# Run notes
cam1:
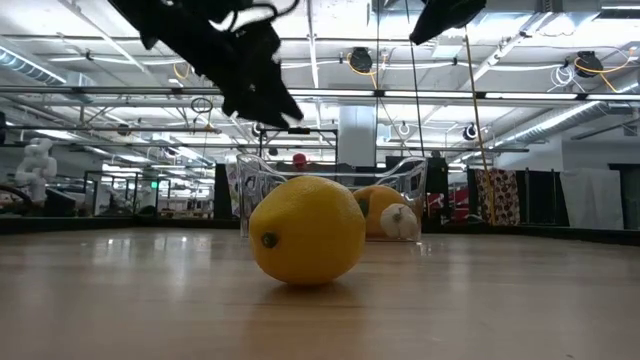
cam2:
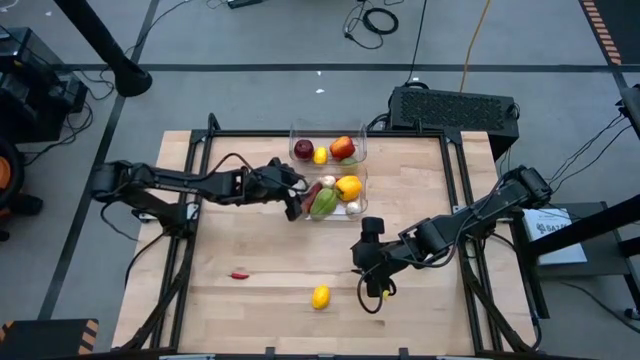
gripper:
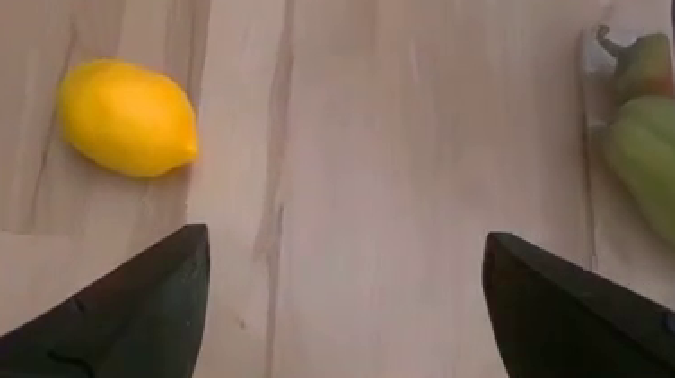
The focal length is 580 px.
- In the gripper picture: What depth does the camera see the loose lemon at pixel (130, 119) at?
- Approximately 25.3 centimeters.
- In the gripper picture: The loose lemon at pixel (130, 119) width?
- Approximately 6.6 centimeters.
